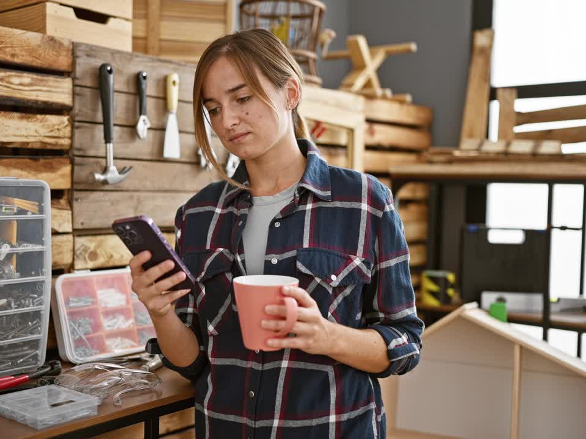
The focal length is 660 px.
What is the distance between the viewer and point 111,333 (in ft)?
6.01

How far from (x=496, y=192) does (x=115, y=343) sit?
98.0 inches

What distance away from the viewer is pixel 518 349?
6.77 ft

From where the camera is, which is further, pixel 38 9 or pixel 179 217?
pixel 38 9

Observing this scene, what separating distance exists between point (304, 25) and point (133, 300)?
1643mm

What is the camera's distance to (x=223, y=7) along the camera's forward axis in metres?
2.32

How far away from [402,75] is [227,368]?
2871 millimetres

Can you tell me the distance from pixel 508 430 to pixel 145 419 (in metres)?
1.22

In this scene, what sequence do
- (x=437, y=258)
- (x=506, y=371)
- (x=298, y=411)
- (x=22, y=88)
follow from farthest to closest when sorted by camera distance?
(x=437, y=258), (x=506, y=371), (x=22, y=88), (x=298, y=411)

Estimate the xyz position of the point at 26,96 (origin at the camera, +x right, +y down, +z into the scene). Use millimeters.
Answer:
(-700, -324, 1715)

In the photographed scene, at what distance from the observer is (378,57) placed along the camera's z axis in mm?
3354

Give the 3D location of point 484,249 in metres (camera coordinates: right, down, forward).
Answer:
(0.90, 0.14, 3.16)

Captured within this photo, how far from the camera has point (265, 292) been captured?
1073mm

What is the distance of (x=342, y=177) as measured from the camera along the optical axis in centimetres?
142

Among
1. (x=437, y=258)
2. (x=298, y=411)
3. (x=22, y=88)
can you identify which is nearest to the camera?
(x=298, y=411)

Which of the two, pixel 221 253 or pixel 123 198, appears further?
pixel 123 198

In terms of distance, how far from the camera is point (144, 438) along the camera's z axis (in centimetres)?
144

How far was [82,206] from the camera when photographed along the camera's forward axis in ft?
6.13

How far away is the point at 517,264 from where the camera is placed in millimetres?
3109

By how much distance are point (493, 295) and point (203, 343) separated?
203 cm

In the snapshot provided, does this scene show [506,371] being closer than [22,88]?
No

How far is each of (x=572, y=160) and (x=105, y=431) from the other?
2405mm

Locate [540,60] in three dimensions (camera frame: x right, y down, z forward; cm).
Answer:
(131, -85, 360)
